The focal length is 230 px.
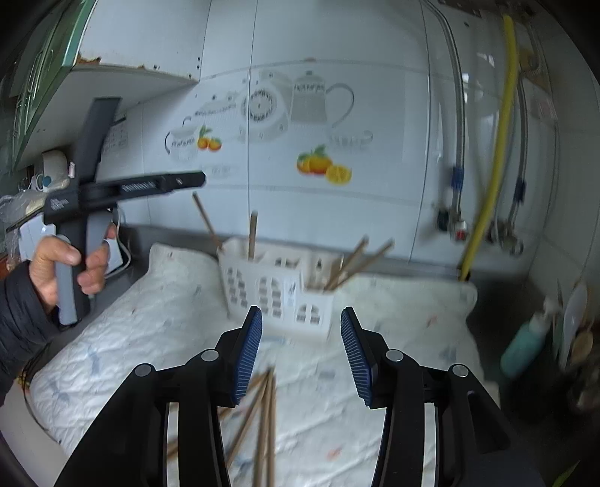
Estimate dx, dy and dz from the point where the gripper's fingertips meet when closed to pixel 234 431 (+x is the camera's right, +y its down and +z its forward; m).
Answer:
(-0.083, 0.186, 0.089)

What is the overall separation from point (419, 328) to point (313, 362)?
0.22 metres

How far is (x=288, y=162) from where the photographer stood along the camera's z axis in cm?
40.1

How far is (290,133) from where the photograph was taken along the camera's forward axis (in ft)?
1.24

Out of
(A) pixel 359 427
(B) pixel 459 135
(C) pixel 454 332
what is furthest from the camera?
(C) pixel 454 332

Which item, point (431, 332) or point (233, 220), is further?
point (233, 220)

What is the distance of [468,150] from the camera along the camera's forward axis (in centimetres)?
29.8

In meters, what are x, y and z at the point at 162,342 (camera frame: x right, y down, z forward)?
(-0.243, 0.156, 0.339)

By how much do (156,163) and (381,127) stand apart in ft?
1.72

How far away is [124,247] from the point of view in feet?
1.93

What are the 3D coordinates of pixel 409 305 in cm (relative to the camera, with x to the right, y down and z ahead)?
(21.7, 10.0, 41.3)

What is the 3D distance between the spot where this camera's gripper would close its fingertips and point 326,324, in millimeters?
241

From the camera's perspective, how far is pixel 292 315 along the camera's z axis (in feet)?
1.17

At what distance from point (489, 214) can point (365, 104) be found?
0.971 ft

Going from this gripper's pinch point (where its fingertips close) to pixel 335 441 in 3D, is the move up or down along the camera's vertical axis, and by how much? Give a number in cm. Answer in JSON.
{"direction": "down", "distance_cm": 19.2}

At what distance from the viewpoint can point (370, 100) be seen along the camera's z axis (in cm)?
31.6

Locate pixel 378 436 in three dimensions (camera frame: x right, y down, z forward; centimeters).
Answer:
(10.0, 22.9, 21.1)

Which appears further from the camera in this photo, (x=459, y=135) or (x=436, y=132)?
(x=436, y=132)

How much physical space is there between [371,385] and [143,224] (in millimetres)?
713

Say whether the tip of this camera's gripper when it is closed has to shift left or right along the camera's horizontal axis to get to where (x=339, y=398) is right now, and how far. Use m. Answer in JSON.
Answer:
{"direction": "right", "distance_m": 0.055}

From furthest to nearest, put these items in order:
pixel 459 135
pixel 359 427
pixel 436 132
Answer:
1. pixel 436 132
2. pixel 459 135
3. pixel 359 427

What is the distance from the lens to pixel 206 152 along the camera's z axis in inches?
16.93

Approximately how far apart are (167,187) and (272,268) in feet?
0.62

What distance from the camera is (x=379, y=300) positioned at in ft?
1.39

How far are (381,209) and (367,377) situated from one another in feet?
1.21

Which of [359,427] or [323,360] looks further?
[323,360]

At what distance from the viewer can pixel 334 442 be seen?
0.21m
